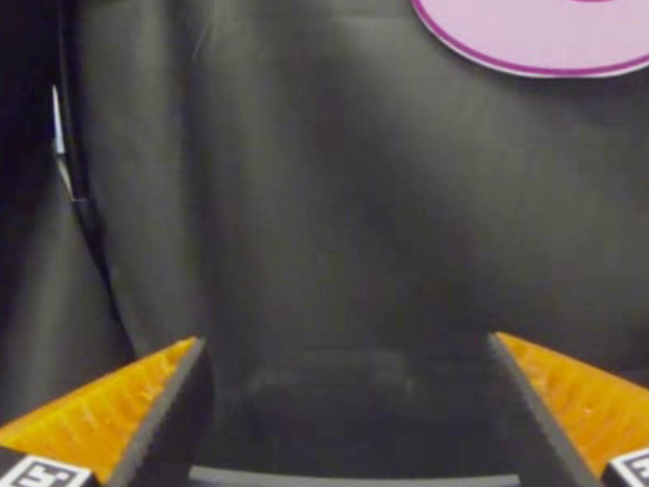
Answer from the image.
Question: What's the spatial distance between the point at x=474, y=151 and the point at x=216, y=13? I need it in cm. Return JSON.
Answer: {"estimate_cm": 24.9}

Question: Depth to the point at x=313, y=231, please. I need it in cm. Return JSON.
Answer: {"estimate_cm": 45.7}

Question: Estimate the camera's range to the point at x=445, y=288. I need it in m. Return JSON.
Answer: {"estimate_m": 0.464}

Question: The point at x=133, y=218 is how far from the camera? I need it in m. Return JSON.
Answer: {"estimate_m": 0.425}

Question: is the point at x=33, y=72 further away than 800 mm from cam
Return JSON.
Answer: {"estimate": false}

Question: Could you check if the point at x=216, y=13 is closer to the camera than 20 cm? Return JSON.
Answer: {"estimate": false}

